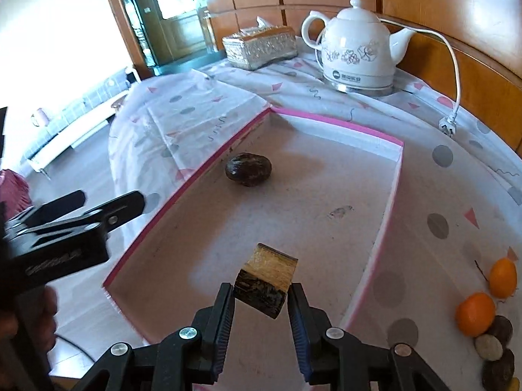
width across the dark round fruit near <249, 170> - 0.046m.
Euclidean the dark round fruit near <249, 170>–the pink-rimmed tray near <324, 205> - 0.080m.
the dark round fruit near <249, 170> depth - 0.219m.
